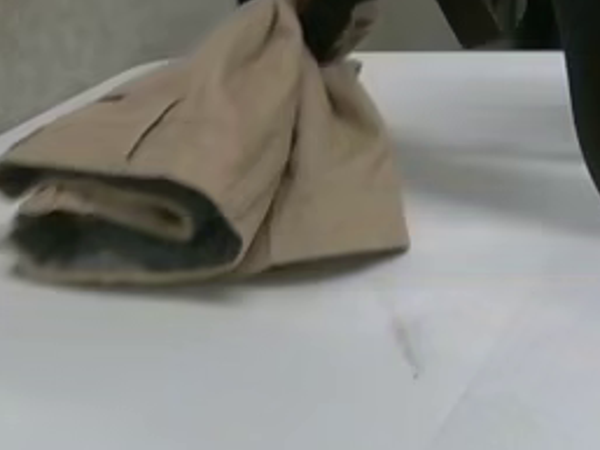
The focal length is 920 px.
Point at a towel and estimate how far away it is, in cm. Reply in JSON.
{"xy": [239, 162], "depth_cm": 47.6}
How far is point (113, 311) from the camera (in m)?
0.496
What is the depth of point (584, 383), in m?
0.359
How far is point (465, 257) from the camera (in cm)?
47.0
